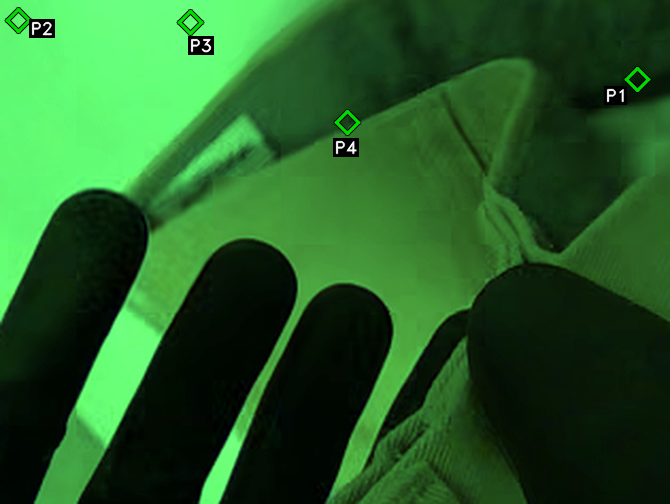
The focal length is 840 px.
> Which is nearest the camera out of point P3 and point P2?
point P3
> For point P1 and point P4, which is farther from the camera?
point P4
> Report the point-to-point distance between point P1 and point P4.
8.8 cm
